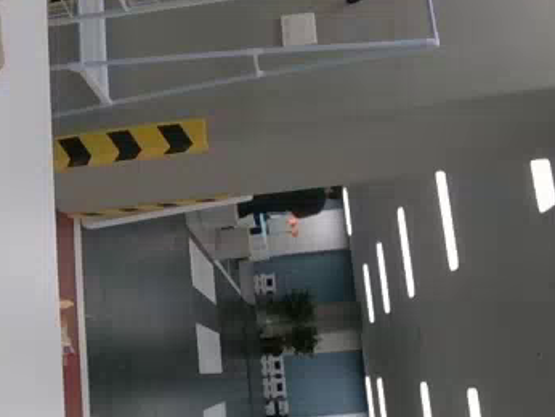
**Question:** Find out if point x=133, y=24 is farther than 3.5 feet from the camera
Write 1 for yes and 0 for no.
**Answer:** 1

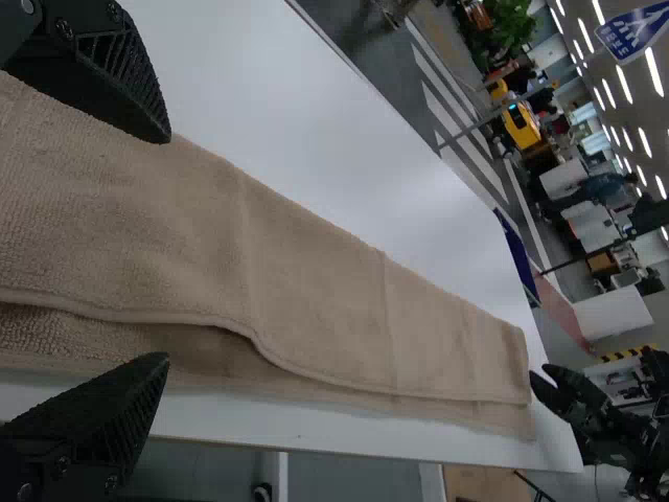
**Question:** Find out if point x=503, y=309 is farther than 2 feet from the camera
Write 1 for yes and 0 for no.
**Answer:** 1

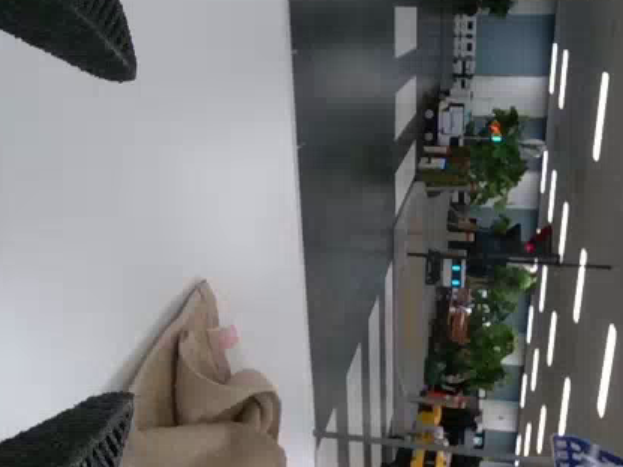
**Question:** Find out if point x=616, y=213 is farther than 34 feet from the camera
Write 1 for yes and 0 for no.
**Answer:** 0

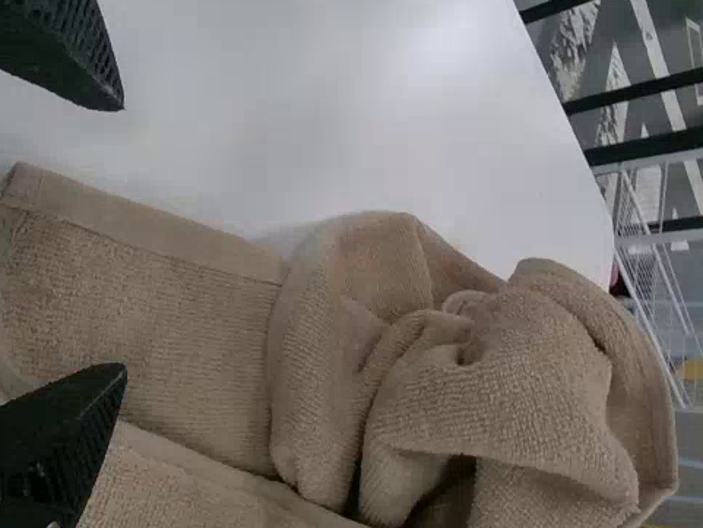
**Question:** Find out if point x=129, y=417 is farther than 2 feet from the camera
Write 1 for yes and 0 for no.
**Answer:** 0

